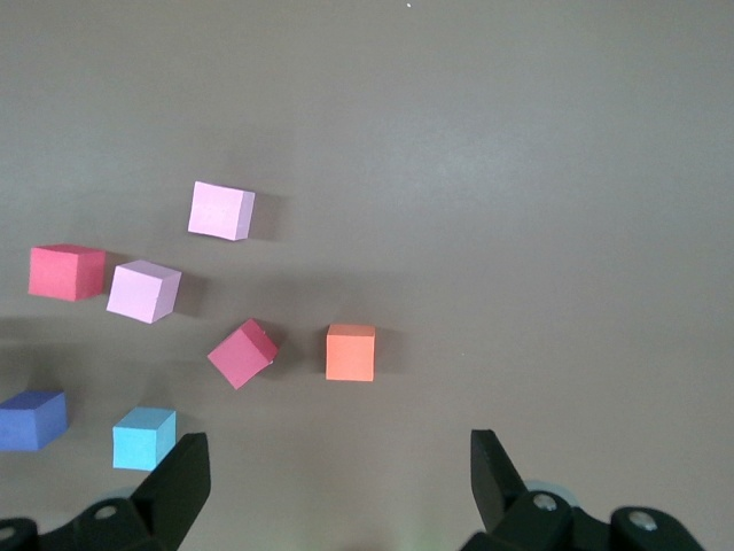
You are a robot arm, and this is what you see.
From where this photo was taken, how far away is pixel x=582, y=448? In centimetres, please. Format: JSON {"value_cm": 65.0}
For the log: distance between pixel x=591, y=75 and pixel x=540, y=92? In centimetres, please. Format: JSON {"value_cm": 6.8}
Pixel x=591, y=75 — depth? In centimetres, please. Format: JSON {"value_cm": 57.1}
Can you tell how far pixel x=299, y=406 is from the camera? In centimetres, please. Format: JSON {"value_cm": 64.3}
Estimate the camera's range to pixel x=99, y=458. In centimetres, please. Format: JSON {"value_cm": 65.8}
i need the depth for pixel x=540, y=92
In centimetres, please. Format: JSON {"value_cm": 57.5}
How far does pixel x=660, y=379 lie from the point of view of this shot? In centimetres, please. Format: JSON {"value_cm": 63.3}
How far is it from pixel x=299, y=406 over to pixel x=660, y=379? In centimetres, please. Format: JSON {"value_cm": 52.1}
